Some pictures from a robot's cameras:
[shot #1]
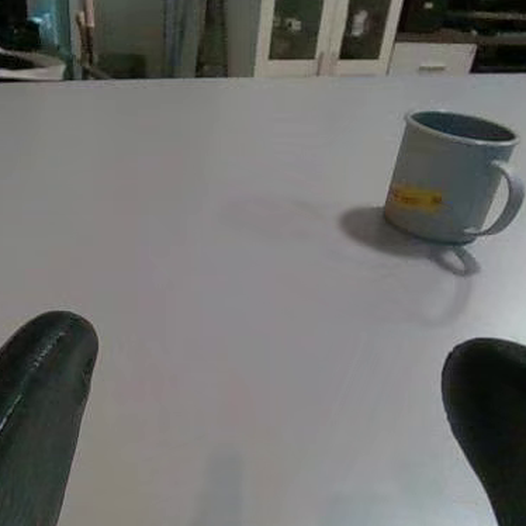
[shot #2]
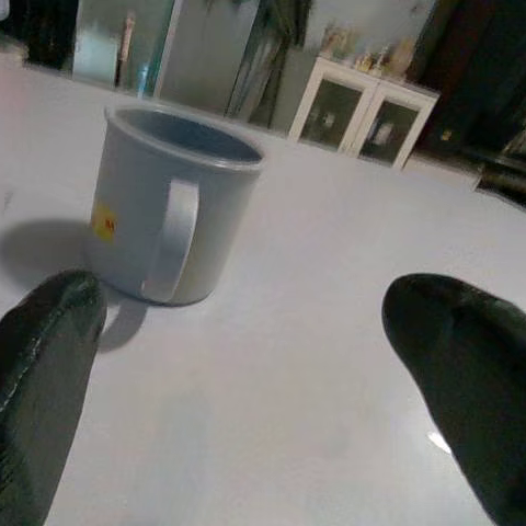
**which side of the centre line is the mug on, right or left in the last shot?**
Left

